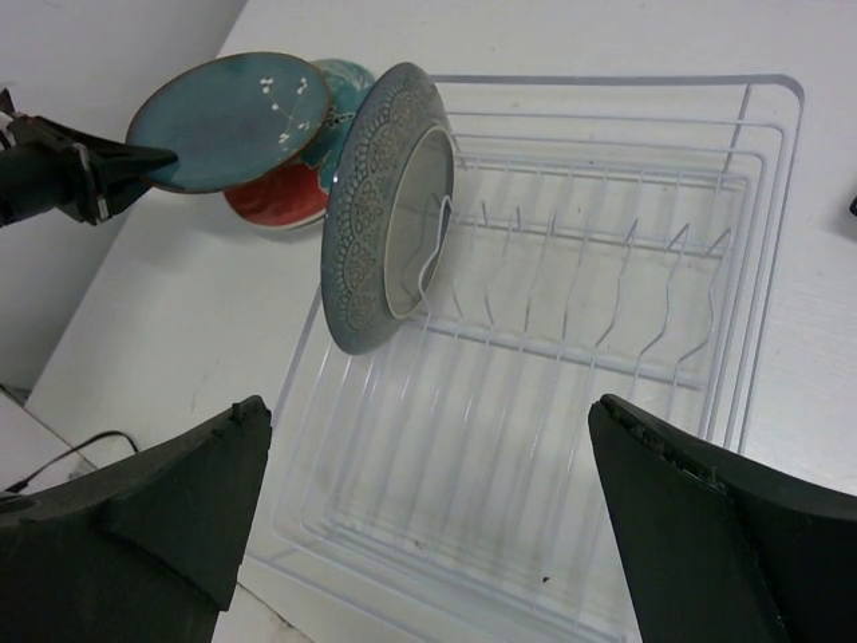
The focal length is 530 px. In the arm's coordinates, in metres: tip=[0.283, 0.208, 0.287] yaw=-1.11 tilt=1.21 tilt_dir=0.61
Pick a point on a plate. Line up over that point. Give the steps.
Plate: pixel (388, 208)
Spot straight below the gripper: (571, 474)
Error right in the picture ~ -0.072 m
Error up in the picture ~ 0.148 m
Picture right, in the arm's axes = (cos(yaw), sin(yaw)) = (cos(-1.11), sin(-1.11)) = (0.445, -0.896)
Picture up, in the arm's axes = (-sin(yaw), cos(yaw)) = (0.896, 0.445)
Move = error right * picture right + error up * picture up = -0.072 * (0.445, -0.896) + 0.148 * (0.896, 0.445) = (0.101, 0.130) m
Target = tip + move = (0.283, 0.208) + (0.101, 0.130) = (0.384, 0.338) m
Length of the move = sqrt(0.101**2 + 0.130**2) = 0.165 m
Lined up before the move (within 0.02 m)? 0.165 >= 0.02, so no
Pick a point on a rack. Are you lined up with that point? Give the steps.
Rack: pixel (605, 267)
Spot straight below the gripper: (571, 474)
Error right in the picture ~ 0.045 m
Error up in the picture ~ 0.167 m
Picture right, in the arm's axes = (cos(yaw), sin(yaw)) = (cos(-1.11), sin(-1.11)) = (0.445, -0.896)
Picture up, in the arm's axes = (-sin(yaw), cos(yaw)) = (0.896, 0.445)
Move = error right * picture right + error up * picture up = 0.045 * (0.445, -0.896) + 0.167 * (0.896, 0.445) = (0.170, 0.034) m
Target = tip + move = (0.283, 0.208) + (0.170, 0.034) = (0.453, 0.242) m
Length of the move = sqrt(0.170**2 + 0.034**2) = 0.173 m
Lined up (within 0.02 m)? 0.173 >= 0.02, so no
